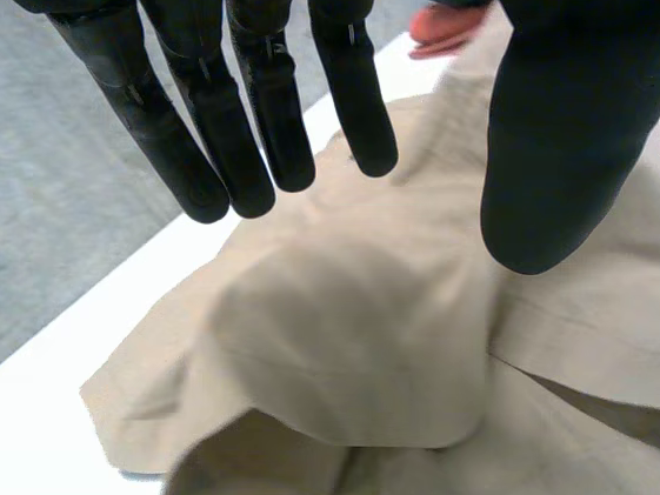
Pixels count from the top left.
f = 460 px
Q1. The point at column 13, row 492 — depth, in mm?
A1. Its depth is about 374mm.

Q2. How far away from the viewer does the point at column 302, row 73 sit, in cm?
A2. Estimated at 80.3cm.

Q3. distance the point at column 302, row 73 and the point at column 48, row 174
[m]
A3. The distance is about 0.430m.

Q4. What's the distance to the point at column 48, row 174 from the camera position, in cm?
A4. Looks like 64.5cm.

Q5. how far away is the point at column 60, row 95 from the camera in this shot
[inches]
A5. About 25.1in.

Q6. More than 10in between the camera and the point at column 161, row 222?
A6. yes

